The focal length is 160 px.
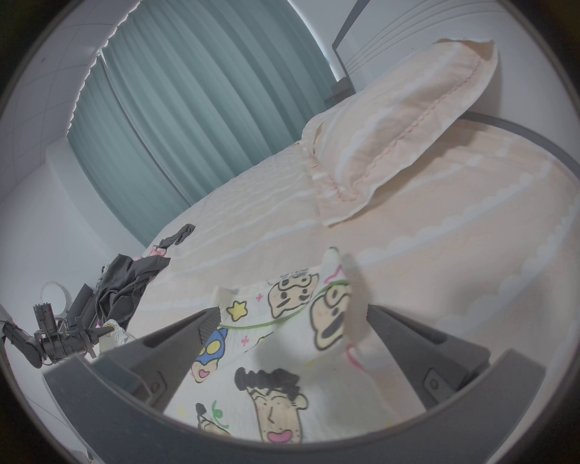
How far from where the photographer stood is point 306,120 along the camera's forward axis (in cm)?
110.0

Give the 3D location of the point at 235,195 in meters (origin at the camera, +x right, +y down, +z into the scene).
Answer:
(-0.195, -0.131, 0.539)

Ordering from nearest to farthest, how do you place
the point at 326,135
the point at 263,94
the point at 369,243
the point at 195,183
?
the point at 369,243, the point at 326,135, the point at 263,94, the point at 195,183

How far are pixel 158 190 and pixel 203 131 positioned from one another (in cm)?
88.5

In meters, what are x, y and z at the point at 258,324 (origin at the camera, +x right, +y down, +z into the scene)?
(-0.025, 0.074, 0.113)

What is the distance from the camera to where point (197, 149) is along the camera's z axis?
3.843 feet

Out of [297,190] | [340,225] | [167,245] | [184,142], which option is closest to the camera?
[340,225]

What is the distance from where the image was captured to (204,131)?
3.557ft

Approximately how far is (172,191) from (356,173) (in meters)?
1.859

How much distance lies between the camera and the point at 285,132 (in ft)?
3.674

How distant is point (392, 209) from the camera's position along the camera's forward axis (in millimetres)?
150

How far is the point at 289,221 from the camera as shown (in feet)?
0.717

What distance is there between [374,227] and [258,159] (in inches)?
51.57

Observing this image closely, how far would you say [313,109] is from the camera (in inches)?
41.20

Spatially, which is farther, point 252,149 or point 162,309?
point 252,149

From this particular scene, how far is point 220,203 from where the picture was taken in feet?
1.948

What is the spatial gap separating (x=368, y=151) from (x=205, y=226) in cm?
46.0

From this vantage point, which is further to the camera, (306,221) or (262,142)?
(262,142)

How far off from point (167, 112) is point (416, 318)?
1.834m

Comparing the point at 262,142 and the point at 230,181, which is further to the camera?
the point at 262,142

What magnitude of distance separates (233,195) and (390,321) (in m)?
0.593

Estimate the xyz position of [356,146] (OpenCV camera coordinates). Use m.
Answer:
(0.085, -0.108, 0.174)

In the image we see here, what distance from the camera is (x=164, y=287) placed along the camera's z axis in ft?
0.924
